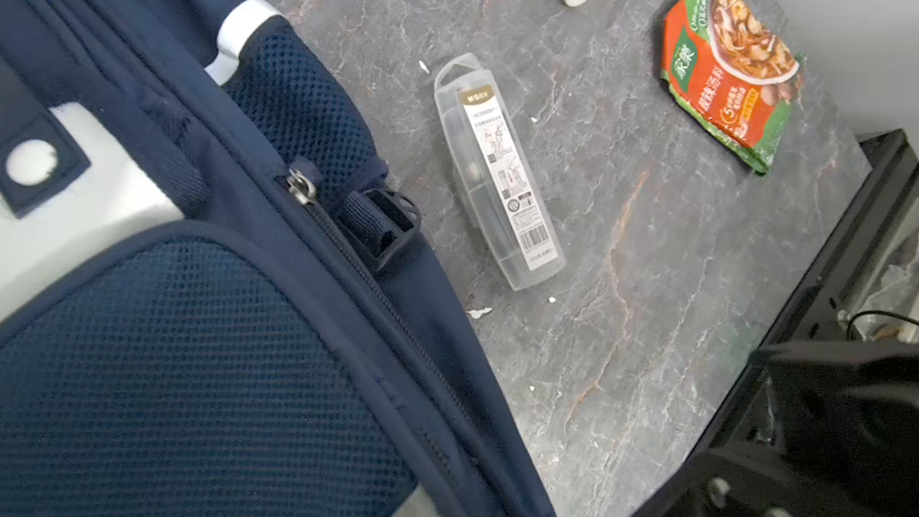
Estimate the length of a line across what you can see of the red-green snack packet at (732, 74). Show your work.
Physical span ≈ 13.2 cm
Opposite edges: (675, 5), (781, 132)
Span in pixels = sqrt((781 - 675)^2 + (132 - 5)^2) = 165 px
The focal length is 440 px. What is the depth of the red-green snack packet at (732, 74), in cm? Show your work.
Distance = focal length * physical span / span in pixels = 440 * 13.2 / 165 = 35.2 cm
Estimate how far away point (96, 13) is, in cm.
15.0
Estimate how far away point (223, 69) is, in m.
0.187
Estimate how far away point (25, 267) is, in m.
0.121
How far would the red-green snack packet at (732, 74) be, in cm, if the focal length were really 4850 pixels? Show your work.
Distance = focal length * physical span / span in pixels = 4850 * 13.2 / 165 = 388.0 cm
